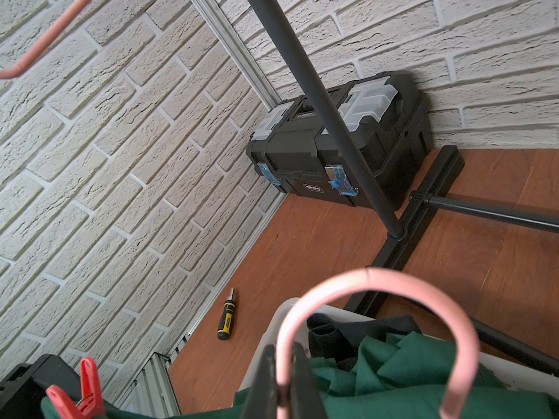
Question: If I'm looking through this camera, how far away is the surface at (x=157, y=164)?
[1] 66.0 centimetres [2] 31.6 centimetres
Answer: [1] 66.0 centimetres

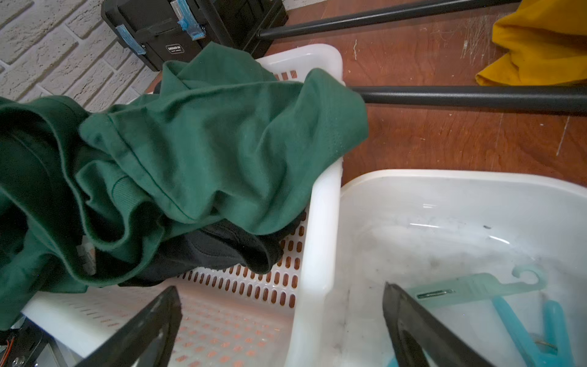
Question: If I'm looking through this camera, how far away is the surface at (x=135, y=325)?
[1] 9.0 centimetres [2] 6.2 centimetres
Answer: [2] 6.2 centimetres

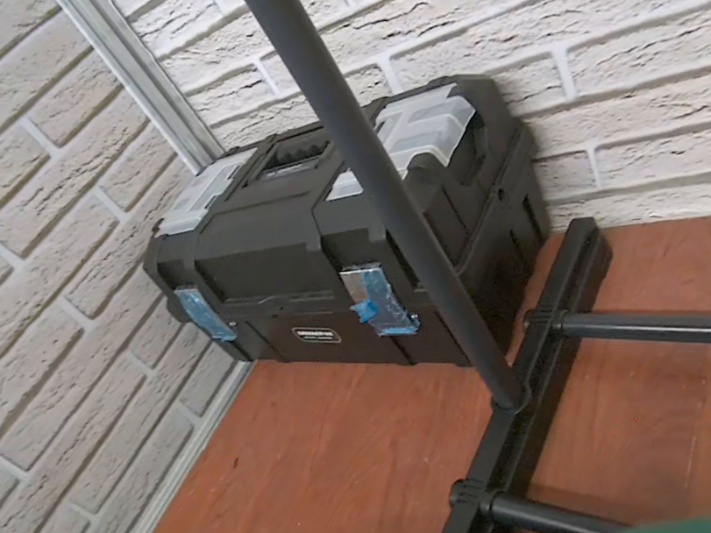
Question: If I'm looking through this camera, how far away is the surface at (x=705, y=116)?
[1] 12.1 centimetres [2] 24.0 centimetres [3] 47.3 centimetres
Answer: [3] 47.3 centimetres

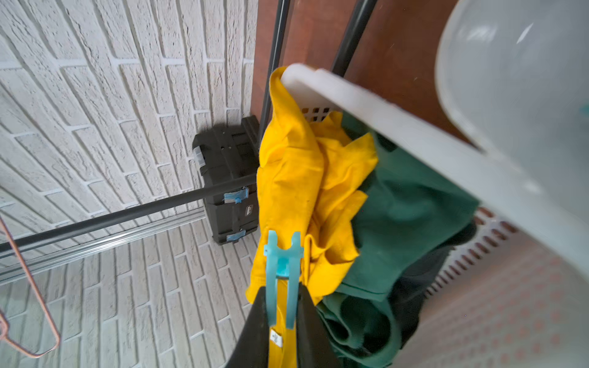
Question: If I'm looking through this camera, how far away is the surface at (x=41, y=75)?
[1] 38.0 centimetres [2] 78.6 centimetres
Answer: [1] 38.0 centimetres

